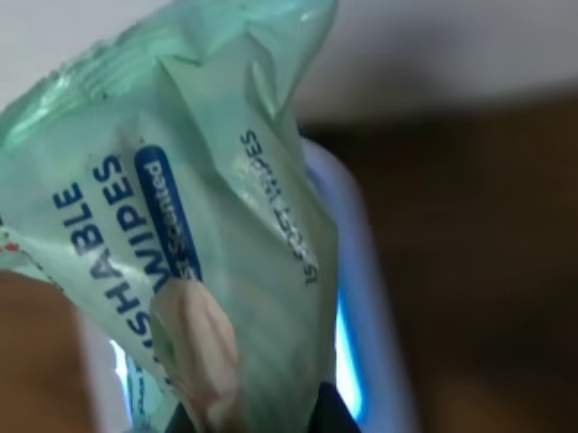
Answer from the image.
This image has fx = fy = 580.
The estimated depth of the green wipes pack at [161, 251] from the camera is 8.0 cm.
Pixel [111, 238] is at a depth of 8.0 cm.
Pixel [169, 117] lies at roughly 8.5 cm from the camera.
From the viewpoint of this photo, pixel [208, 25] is 8.9 cm away.
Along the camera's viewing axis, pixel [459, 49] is 22.6 cm out.
